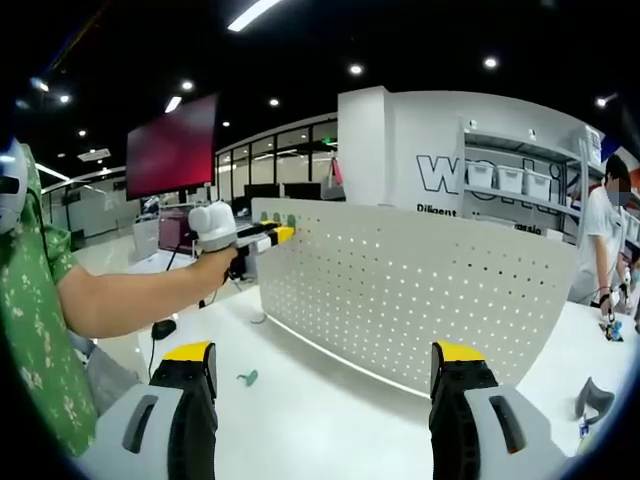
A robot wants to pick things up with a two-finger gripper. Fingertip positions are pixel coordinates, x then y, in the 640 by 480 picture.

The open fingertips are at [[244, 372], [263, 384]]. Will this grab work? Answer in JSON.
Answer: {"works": true}

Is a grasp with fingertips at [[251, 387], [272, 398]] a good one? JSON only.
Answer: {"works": false, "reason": "misses"}

